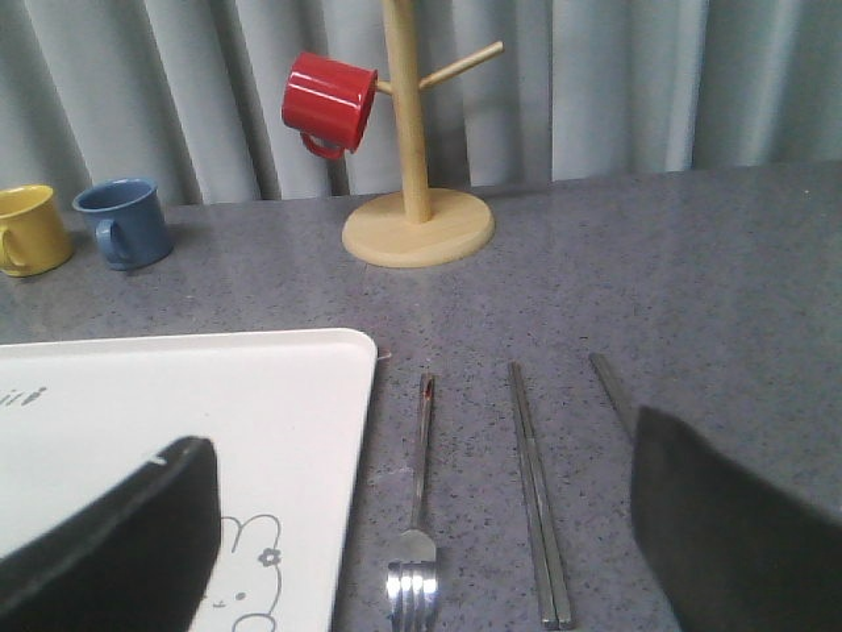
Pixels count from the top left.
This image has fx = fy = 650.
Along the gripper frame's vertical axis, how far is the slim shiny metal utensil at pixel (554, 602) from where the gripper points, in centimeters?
down by 17 centimeters
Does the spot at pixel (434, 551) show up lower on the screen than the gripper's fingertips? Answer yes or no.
yes
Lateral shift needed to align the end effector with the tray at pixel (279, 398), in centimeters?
left by 10 centimeters
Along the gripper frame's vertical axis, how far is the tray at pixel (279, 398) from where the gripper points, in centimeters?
down by 15 centimeters
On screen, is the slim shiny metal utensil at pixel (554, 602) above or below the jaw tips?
below
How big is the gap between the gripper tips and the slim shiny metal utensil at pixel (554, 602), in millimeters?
227 millimeters
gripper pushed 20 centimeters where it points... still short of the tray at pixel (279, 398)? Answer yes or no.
yes
